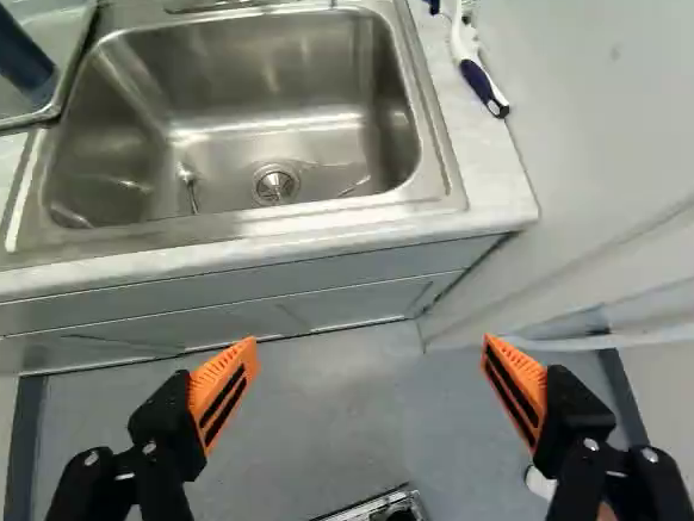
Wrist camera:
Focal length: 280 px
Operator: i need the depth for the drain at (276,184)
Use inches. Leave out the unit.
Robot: 26.5
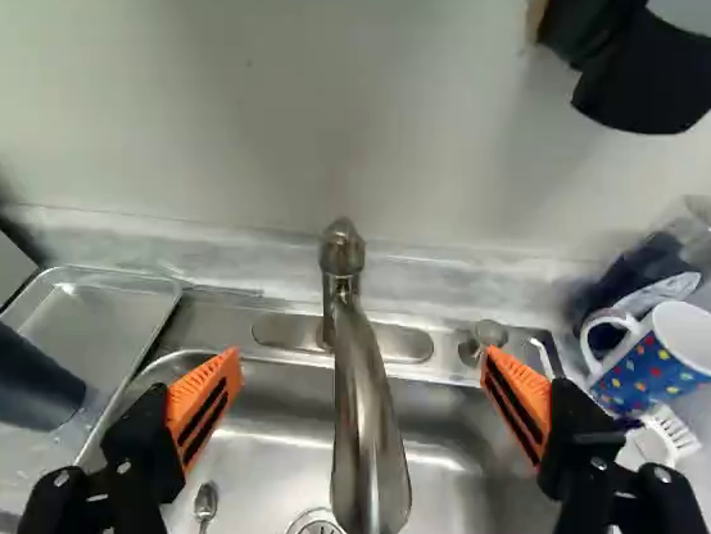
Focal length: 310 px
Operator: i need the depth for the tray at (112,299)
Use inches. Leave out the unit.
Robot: 18.7
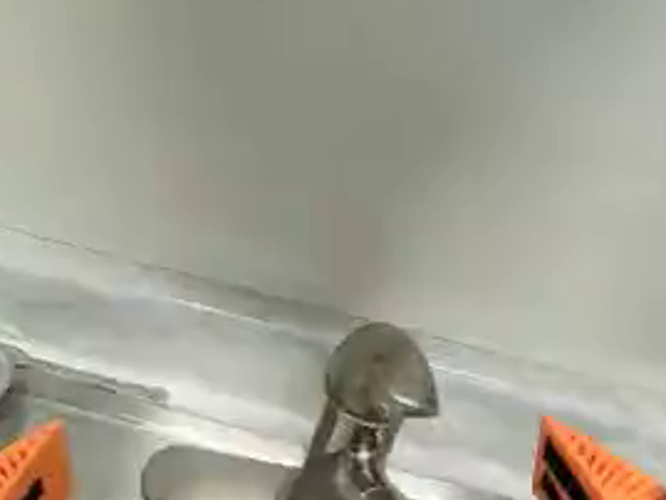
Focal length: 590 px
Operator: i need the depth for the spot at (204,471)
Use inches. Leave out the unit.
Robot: 16.2
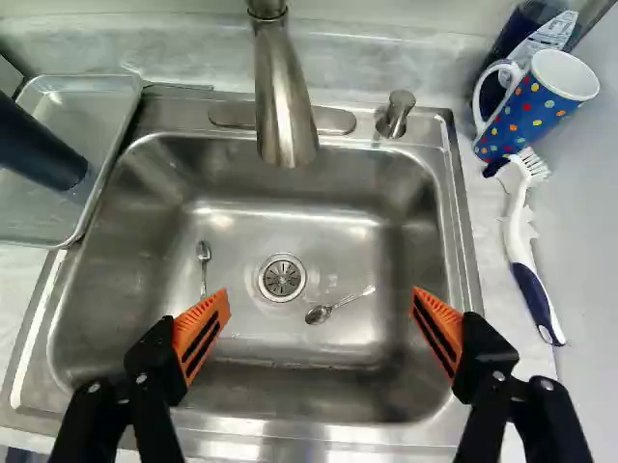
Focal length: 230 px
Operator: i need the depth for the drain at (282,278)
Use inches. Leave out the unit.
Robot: 21.3
